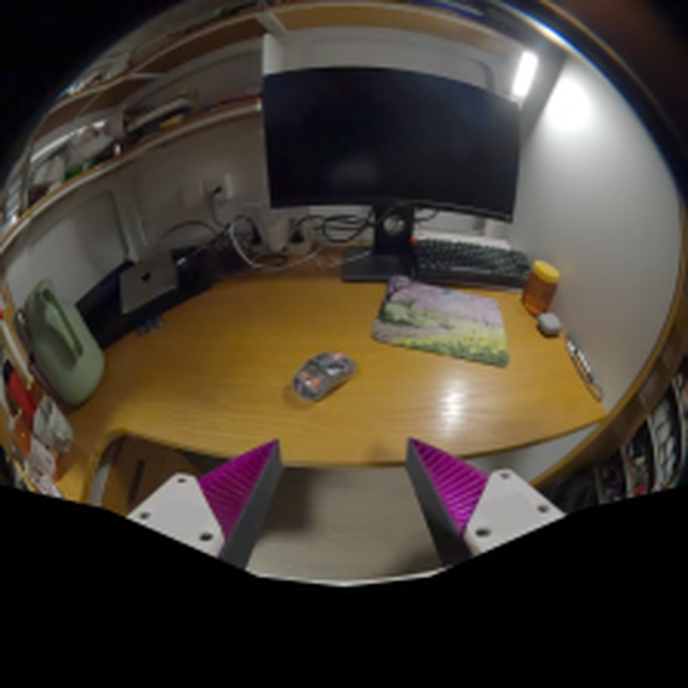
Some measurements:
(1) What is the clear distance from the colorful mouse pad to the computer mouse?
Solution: 8.5 cm
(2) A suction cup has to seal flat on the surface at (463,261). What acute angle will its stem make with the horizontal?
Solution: 75 degrees
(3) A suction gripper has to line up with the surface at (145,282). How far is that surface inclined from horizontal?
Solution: 6 degrees
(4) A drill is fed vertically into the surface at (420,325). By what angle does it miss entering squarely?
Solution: 1 degree
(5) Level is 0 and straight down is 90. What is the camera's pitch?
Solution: 45 degrees
